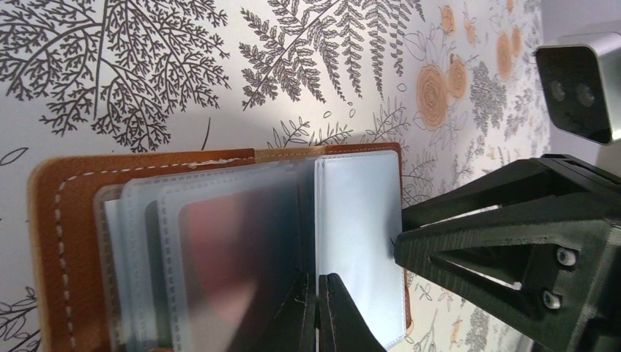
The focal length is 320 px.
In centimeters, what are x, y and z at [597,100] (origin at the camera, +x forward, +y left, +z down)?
(12.1, -11.0, -2.8)

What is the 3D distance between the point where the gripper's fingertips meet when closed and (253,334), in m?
0.030

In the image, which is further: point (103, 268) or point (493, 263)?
point (493, 263)

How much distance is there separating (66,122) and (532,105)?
426 mm

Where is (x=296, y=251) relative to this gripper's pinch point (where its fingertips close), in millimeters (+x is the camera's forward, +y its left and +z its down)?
(25, 7, -6)

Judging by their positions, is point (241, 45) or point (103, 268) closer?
point (103, 268)

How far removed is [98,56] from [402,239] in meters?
0.133

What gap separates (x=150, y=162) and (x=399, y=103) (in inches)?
5.25

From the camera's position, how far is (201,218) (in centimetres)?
9.2

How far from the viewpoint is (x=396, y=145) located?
17.2 centimetres

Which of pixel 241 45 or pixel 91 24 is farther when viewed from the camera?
pixel 241 45

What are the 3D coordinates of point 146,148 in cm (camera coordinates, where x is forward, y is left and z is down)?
(8.9, 4.7, -0.8)

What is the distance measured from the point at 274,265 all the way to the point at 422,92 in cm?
14.0

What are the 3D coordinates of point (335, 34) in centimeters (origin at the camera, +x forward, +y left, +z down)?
(13.9, -1.0, -6.2)

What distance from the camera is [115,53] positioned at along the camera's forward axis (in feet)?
0.274

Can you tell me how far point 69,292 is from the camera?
0.075 metres

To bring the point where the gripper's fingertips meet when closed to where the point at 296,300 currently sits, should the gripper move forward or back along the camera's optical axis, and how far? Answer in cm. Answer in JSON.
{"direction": "back", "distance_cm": 2.2}

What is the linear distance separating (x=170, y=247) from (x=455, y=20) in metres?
0.229

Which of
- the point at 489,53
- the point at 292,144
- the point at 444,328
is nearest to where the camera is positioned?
the point at 292,144

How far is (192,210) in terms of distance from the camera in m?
0.090

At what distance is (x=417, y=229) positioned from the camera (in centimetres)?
14.8

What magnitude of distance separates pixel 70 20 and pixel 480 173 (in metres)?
0.273

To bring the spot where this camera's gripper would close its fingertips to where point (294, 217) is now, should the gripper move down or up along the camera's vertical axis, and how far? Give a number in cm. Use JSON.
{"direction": "up", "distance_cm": 1.9}

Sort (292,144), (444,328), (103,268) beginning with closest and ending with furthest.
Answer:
(103,268) < (292,144) < (444,328)

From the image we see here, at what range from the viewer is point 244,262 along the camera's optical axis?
0.338ft

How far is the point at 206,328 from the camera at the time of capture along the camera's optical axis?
3.71 inches

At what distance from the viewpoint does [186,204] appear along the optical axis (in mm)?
89
